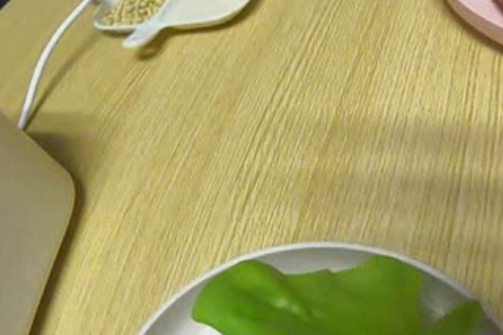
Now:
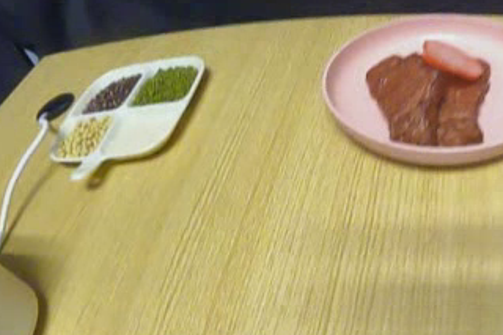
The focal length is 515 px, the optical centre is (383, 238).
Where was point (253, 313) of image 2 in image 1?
[360, 208]
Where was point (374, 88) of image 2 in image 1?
out of view
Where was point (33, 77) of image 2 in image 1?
out of view
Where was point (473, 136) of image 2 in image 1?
out of view
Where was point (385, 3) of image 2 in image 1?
out of view
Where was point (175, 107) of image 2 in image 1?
out of view
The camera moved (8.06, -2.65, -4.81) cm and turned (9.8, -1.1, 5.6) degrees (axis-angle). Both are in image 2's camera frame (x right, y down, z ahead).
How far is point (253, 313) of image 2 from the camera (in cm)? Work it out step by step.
Match in image 1: (360, 208)
Lens distortion: too large to triangulate
Depth by eye ~ 33.6 cm
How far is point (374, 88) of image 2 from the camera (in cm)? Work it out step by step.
Match in image 1: out of view, so can't triangulate
Depth by eye ~ 44.7 cm
